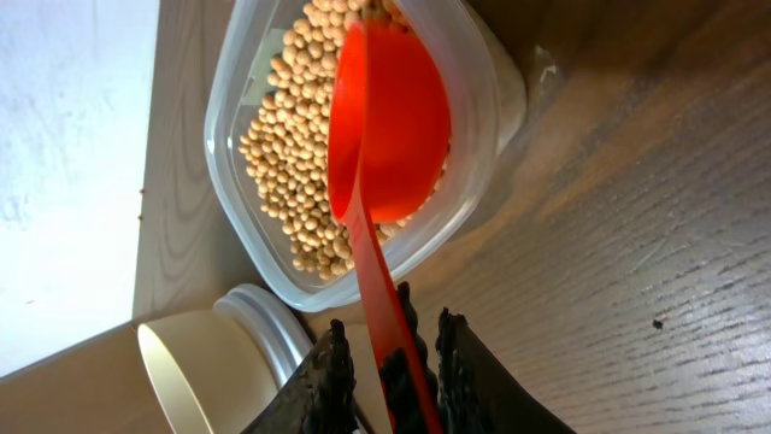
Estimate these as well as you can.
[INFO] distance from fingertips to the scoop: 6.2 centimetres
